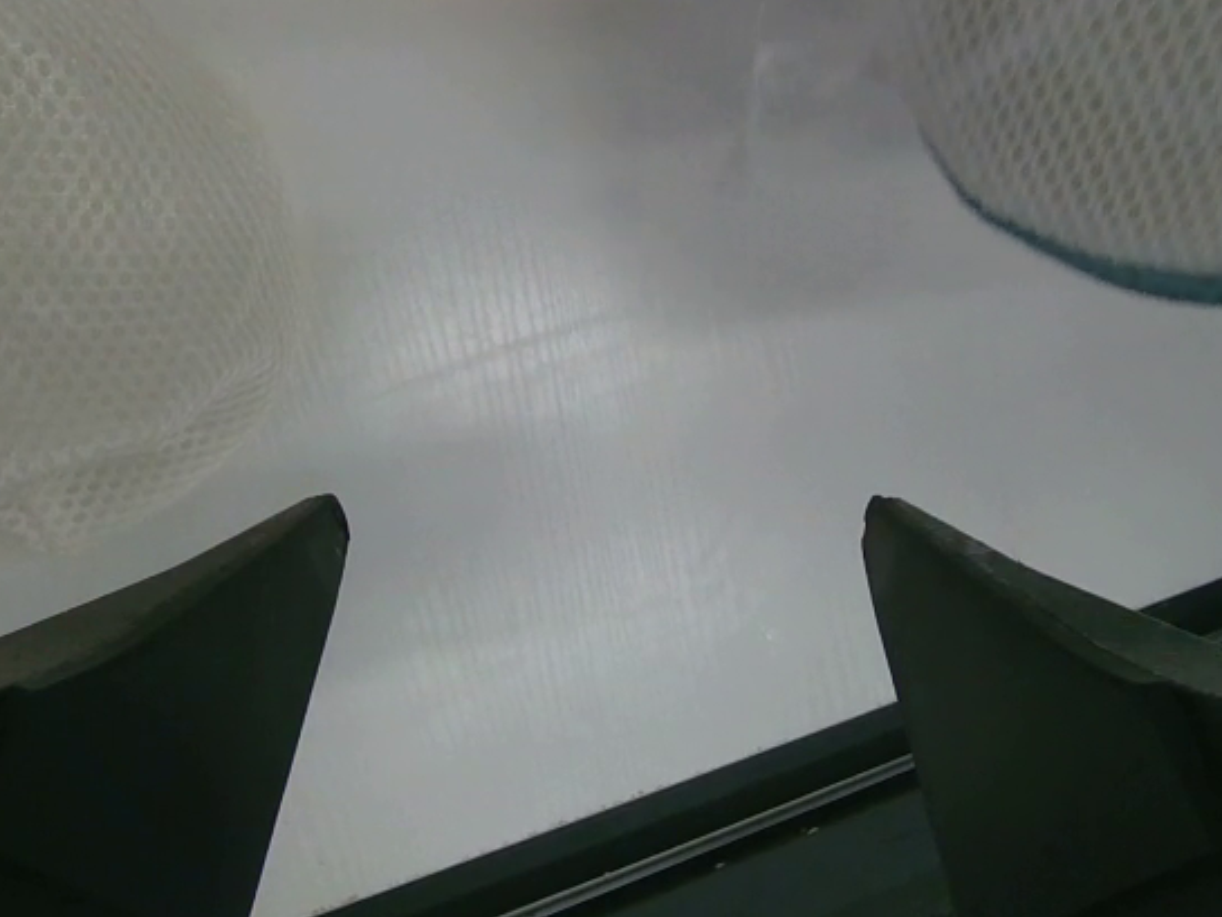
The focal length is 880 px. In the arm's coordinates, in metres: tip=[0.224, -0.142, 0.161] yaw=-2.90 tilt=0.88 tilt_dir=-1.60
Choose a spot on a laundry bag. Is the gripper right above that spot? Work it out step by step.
Laundry bag: pixel (95, 256)
Spot straight below the gripper: (463, 440)
Gap right in the image ≈ -0.096 m
Gap up in the image ≈ 0.050 m
Image right, in the arm's axes = (cos(yaw), sin(yaw)) = (cos(-2.90), sin(-2.90)) = (-0.971, -0.239)
Image up, in the arm's axes = (-sin(yaw), cos(yaw)) = (0.239, -0.971)
Move = gap right × image right + gap up × image up = -0.096 × (-0.971, -0.239) + 0.050 × (0.239, -0.971) = (0.105, -0.026) m
Goal = tip + move = (0.224, -0.142) + (0.105, -0.026) = (0.329, -0.168) m
Length of the move = √(0.105² + (-0.026)²) = 0.108 m
Lined up (within 0.02 m)? 0.108 ≥ 0.02, so no
